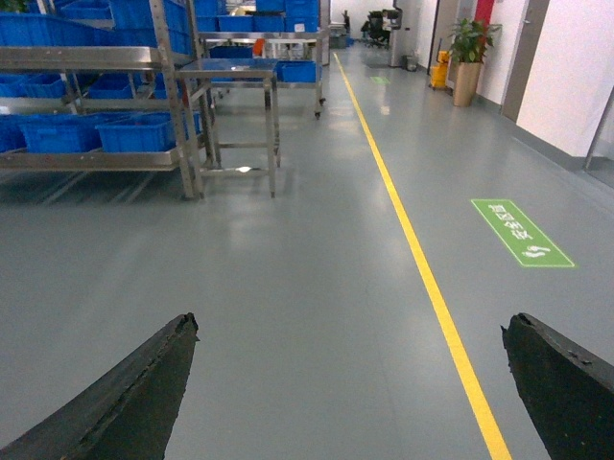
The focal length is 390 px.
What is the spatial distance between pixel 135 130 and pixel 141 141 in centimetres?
6.3

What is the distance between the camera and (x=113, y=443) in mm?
66

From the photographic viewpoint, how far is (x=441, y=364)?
4.431 feet

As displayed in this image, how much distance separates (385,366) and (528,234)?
1332mm

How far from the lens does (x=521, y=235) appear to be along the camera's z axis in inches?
84.17

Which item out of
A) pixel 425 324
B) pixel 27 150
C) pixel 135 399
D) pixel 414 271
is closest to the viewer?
pixel 135 399

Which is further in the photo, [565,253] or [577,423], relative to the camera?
[565,253]

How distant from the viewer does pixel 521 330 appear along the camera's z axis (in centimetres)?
9.5

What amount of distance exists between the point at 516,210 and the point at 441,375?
152.1 cm

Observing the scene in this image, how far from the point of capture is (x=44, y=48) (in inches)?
74.74

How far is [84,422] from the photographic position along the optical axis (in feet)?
0.207

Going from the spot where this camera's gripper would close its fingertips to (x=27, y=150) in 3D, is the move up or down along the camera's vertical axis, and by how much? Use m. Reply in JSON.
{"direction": "up", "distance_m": 0.532}

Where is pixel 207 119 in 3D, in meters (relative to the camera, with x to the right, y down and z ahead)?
(-0.778, -0.871, 2.821)

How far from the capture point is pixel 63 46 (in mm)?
2017

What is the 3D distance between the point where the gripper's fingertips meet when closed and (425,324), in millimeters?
1520

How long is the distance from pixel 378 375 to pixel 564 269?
116.8 centimetres

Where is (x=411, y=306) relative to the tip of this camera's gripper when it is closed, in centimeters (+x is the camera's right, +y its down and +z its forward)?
(39.7, 26.4, 151.4)

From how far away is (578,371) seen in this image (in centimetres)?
7.8

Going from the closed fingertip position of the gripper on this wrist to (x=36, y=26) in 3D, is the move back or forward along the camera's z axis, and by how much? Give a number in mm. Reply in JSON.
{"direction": "forward", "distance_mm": 1810}

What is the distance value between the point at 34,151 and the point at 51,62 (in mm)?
557

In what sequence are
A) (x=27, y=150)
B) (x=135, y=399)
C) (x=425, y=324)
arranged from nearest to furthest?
1. (x=135, y=399)
2. (x=425, y=324)
3. (x=27, y=150)

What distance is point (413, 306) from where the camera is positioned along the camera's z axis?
1.616 metres

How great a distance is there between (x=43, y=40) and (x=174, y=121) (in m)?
0.700

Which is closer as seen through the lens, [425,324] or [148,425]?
[148,425]

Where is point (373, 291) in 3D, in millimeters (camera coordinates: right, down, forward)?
(262, 238, 1698)

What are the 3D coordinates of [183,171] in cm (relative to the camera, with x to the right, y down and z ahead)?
(-80.6, -41.5, 238.6)

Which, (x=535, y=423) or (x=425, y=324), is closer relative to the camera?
(x=535, y=423)
